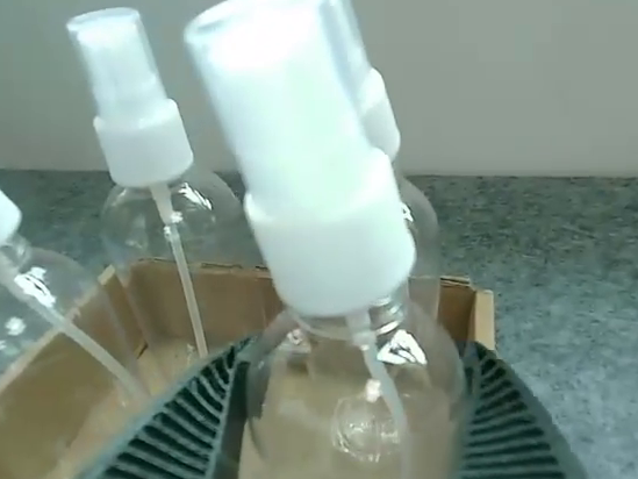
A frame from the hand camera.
Input: Tell me which of pixel <150, 465> and the box seen at <482, 327> is more distant from the lens.
Output: It would be the box seen at <482, 327>.
Input: Estimate the true distance between pixel <92, 256> and the box seen at <482, 327>.
Output: Straight line: 23.5 cm.
Input: Which is closer to the camera if you compare pixel <116, 109> and pixel <92, 256>?
Output: Pixel <116, 109> is closest.
Input: Which is farther away in this picture, pixel <9, 251> or pixel <507, 86>?
Output: That's pixel <507, 86>.
Input: What is the distance between pixel <9, 251> and pixel <507, 86>, measured point to point?
Output: Around 27.2 cm, point to point.
Input: At what distance from the camera does pixel <202, 305> appear?
Output: It's about 16.7 cm away.
